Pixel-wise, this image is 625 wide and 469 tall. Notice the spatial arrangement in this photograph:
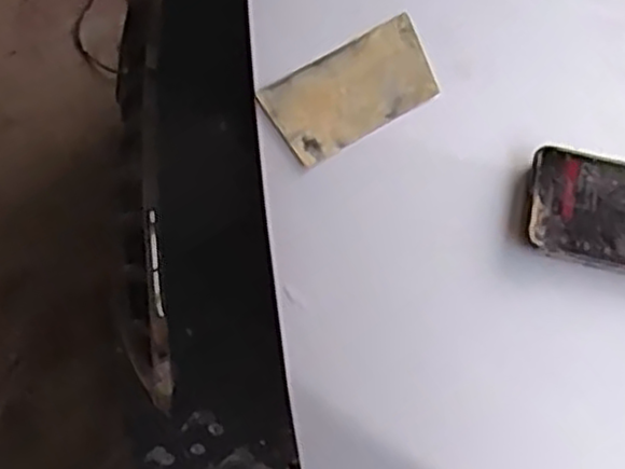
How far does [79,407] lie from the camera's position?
4.964ft

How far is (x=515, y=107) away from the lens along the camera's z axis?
1.788 ft

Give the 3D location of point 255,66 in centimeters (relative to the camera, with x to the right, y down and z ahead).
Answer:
(-4.2, -12.6, 56.9)

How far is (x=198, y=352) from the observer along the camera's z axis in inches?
27.86

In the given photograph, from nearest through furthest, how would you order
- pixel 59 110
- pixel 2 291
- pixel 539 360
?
1. pixel 539 360
2. pixel 2 291
3. pixel 59 110

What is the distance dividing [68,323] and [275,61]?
1.161 m

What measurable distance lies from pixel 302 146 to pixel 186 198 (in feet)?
0.813

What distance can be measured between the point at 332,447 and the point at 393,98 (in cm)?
24.2

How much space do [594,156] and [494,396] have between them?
17.0 cm

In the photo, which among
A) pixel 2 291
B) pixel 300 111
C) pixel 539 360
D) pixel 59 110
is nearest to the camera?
pixel 539 360

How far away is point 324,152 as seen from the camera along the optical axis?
54.3 centimetres

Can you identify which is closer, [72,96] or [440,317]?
[440,317]

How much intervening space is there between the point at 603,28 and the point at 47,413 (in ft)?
4.230

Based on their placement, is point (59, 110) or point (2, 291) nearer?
point (2, 291)

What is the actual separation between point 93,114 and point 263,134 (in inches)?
52.78

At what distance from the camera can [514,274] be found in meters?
0.507

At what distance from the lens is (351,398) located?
1.682ft

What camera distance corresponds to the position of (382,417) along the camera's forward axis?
1.669 feet

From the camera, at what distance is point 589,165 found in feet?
1.703

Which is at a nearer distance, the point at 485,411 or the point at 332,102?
the point at 485,411

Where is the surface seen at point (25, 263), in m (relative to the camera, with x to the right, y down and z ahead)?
(-0.609, 0.061, 1.625)

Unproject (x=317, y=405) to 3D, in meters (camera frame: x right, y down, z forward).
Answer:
(0.003, 0.110, 0.514)

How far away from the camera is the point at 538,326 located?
50.0 cm
